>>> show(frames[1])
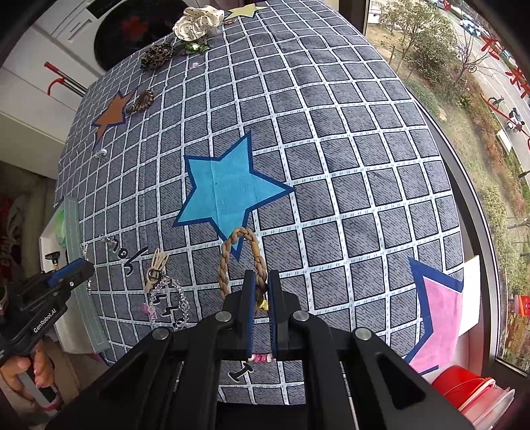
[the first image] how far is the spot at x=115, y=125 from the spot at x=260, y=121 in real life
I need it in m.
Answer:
~0.30m.
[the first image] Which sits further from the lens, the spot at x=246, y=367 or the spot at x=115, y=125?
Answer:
The spot at x=115, y=125.
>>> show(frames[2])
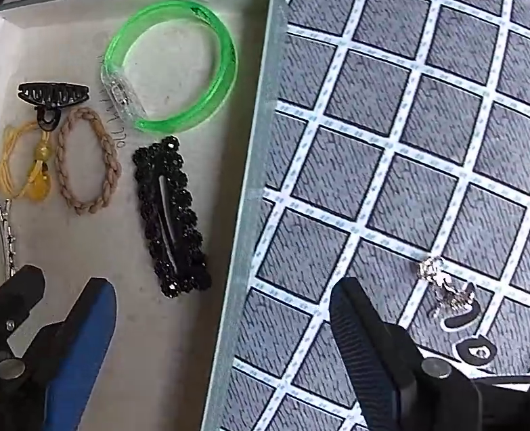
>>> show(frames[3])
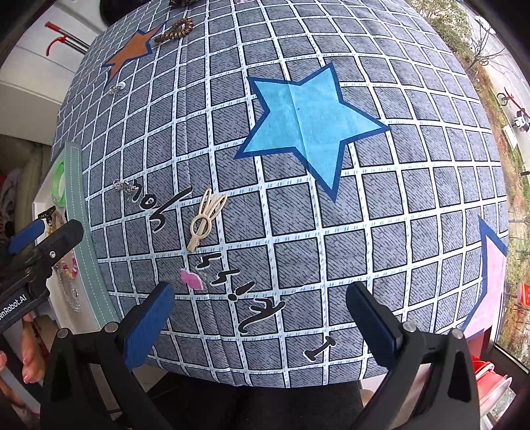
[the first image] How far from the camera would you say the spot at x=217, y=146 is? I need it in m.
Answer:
~0.23m.
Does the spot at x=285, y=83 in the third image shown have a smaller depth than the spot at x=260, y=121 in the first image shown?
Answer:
Yes.
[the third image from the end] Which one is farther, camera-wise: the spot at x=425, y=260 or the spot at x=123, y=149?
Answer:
The spot at x=123, y=149.
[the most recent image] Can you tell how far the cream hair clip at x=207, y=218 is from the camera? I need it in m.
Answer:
~0.17m.
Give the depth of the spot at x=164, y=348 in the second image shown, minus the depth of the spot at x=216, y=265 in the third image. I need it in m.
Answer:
0.04m.
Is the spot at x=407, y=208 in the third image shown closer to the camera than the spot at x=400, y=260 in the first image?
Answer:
Yes.
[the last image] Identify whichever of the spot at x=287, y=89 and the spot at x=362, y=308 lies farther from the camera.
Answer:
The spot at x=287, y=89.
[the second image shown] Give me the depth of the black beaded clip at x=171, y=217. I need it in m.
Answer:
~0.21m.
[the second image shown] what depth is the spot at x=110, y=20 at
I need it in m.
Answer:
~0.23m.
